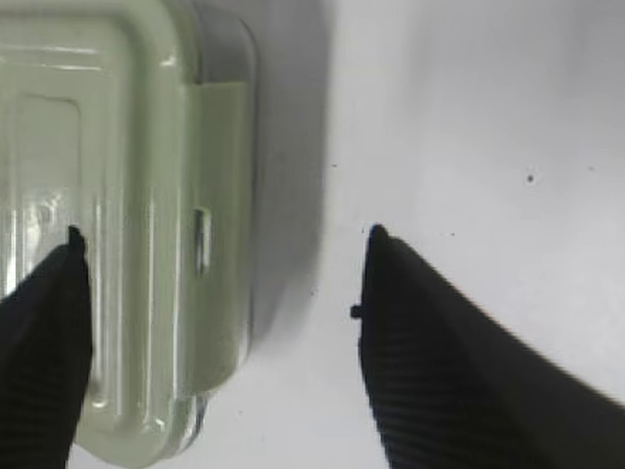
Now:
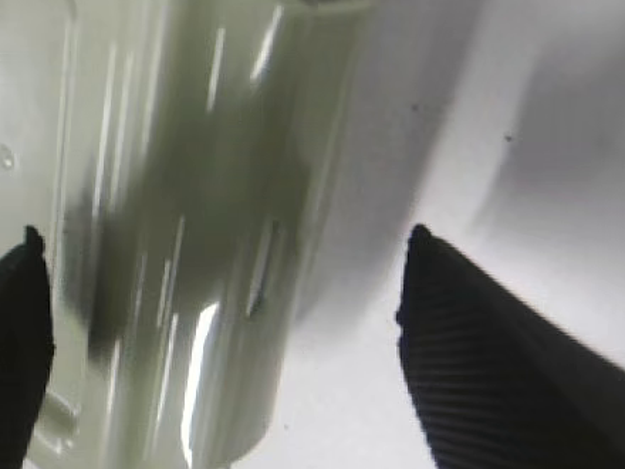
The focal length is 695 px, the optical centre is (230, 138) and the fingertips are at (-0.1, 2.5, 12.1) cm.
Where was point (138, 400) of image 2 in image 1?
[137, 348]
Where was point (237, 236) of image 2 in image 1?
[178, 220]
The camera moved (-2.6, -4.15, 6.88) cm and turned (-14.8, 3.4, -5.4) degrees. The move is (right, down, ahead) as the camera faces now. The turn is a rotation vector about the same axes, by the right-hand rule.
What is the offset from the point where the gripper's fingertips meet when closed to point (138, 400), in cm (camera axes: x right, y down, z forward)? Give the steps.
In image 1: (137, 348)
Lens distortion: small
With the camera's turn undone = (137, 348) rotated by (14.8, -3.4, 5.4) degrees = (89, 153)
Parallax in y = 153 - 400 = -247 px
Pixels from centre = 153 - 138 = 15 px
Depth = (focal length * move down - pixels from centre * move ahead) / parallax = (695 * (-4.15) - 15 * 6.88) / (-247) = (-2884.25 - 103.2) / (-247) = -2987.45 / (-247) = 12.1 cm
Right of the camera = (x - centre x) * depth / focal length = (138 - 230) * 12.1 / 695 = -1.6 cm
Down from the camera = (y - centre y) * depth / focal length = (400 - 138) * 12.1 / 695 = 4.6 cm
Offset = (right, down, depth) - fingertips = (-1.6, 4.6, 12.1) - (-0.1, 2.5, 12.1) = (-1.5, 2.1, 0.0) cm
Between the fingers? maybe
